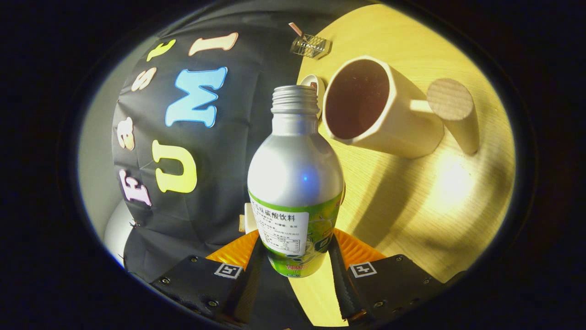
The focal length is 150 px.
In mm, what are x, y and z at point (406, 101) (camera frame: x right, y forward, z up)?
(69, 67, 50)

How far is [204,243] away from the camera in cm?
71.4

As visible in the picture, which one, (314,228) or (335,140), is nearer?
(314,228)

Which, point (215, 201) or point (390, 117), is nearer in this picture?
point (390, 117)

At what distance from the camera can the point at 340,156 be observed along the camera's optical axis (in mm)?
283

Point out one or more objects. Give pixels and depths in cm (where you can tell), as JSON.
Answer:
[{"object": "uncapped bottle", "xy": [295, 184], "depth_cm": 7.3}, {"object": "tabletop", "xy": [434, 206]}, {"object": "cup", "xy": [388, 114], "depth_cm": 7.5}]

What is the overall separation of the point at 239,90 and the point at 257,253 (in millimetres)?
677

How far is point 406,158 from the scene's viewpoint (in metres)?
0.160

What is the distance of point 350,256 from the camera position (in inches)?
3.32

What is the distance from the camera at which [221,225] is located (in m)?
0.710

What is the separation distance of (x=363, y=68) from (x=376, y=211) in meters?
0.213

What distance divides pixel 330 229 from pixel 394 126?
0.094 m

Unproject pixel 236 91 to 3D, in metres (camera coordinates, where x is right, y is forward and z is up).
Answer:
(-0.267, 0.527, 0.392)

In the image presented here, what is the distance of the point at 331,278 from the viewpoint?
24.3cm

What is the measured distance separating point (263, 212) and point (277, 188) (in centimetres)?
2.3

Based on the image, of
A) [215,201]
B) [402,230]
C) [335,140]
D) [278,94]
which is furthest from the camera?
[215,201]

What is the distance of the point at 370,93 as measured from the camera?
12.9 cm

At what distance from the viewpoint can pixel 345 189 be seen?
263 millimetres
